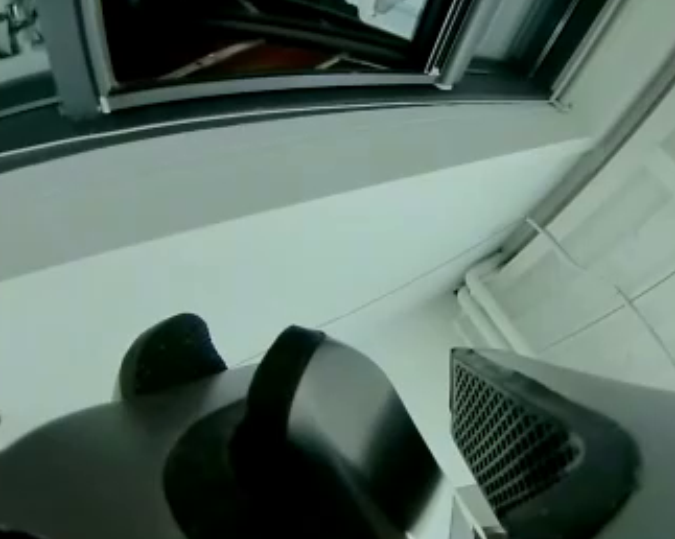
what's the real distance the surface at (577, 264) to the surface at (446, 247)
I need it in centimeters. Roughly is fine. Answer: 95 cm
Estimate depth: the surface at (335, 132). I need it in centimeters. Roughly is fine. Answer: 63 cm
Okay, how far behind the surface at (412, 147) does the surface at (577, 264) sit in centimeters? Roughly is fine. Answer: 81 cm
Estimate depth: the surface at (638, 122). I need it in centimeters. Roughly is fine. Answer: 81 cm
